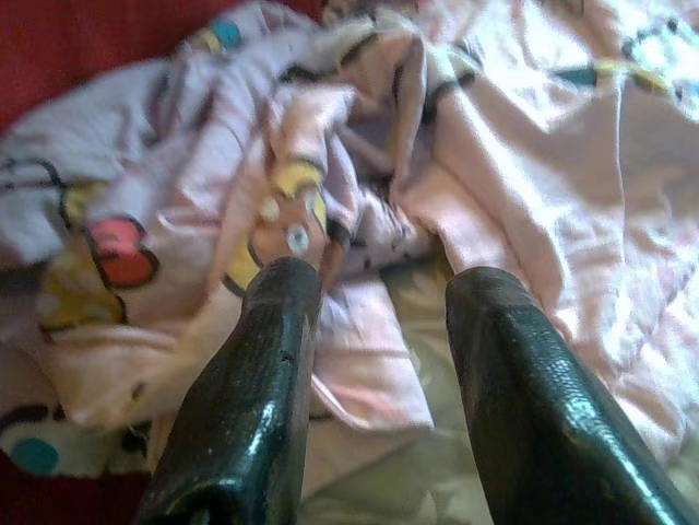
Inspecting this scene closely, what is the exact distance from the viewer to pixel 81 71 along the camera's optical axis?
31.2cm

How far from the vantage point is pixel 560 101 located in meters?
0.309

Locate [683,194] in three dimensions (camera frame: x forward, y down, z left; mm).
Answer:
(313, -51, -247)

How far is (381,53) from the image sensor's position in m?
0.280

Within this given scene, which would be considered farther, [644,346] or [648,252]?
[648,252]

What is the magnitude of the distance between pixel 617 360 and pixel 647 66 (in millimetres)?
338

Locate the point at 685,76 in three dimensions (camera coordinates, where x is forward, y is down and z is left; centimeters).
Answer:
(40.4, -17.8, -32.0)

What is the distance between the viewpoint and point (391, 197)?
0.299 meters

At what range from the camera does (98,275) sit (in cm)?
21.2

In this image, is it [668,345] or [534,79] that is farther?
[534,79]

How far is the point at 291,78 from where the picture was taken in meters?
0.301

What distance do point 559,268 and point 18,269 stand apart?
32.9 cm

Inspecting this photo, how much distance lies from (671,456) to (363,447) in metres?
0.161

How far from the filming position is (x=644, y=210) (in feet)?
1.011

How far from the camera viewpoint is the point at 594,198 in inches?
11.93

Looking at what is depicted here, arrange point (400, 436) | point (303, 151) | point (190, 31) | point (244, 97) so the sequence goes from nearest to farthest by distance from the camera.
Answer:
point (303, 151)
point (400, 436)
point (244, 97)
point (190, 31)

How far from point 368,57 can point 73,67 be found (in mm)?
207

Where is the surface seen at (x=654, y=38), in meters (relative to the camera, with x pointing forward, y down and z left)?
(0.462, -0.244, -0.333)

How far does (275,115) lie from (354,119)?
5.0 cm

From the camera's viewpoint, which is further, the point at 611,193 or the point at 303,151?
the point at 611,193

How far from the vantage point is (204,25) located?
400mm

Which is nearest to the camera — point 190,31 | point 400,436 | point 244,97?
point 400,436

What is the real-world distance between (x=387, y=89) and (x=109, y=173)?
0.184 m
